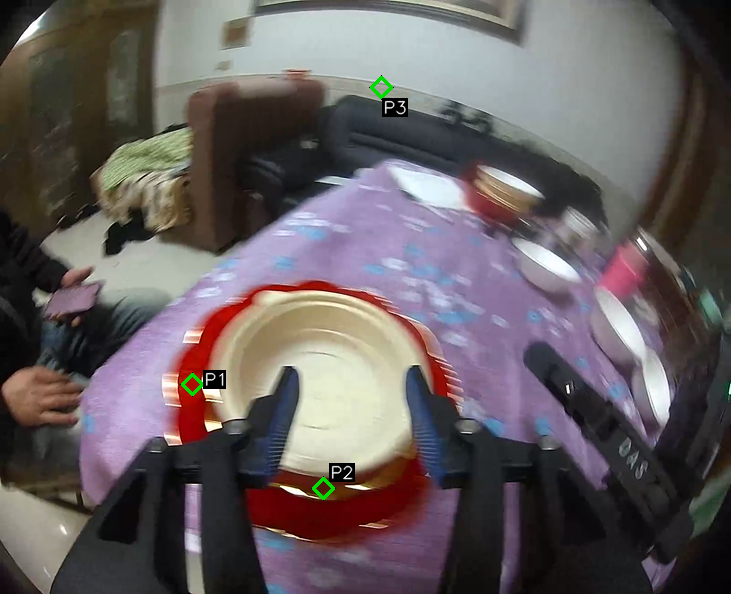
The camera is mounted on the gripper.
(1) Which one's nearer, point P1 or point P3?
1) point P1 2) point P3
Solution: 1) point P1
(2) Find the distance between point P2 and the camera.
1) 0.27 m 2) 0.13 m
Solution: 2) 0.13 m
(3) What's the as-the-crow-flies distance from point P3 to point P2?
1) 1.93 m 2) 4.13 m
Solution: 1) 1.93 m
